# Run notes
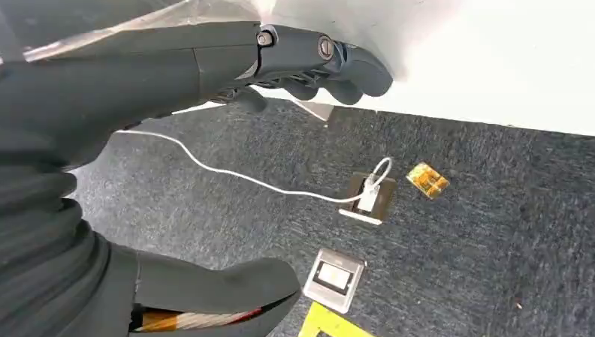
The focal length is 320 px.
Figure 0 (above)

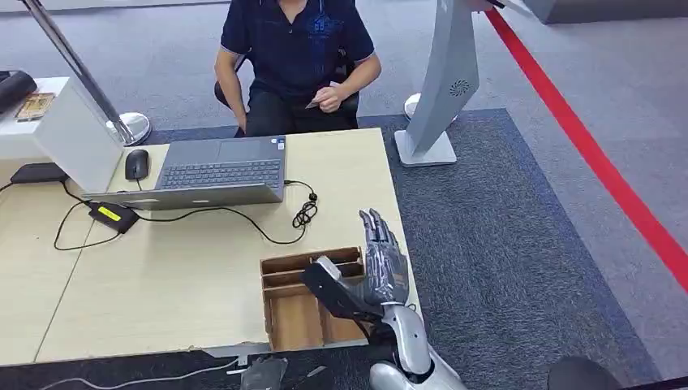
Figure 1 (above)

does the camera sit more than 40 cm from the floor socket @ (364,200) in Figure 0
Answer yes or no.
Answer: Yes.
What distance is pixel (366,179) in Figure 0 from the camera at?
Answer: 79.0 cm.
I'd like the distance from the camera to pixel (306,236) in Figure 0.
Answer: 79.5 cm.
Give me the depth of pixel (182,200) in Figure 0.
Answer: 107.4 cm.
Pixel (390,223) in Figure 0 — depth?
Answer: 71.4 cm.
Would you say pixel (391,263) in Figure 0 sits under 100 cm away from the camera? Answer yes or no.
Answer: Yes.
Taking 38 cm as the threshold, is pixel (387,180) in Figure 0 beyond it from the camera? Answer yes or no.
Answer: Yes.
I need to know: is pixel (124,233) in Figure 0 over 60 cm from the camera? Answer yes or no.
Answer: Yes.
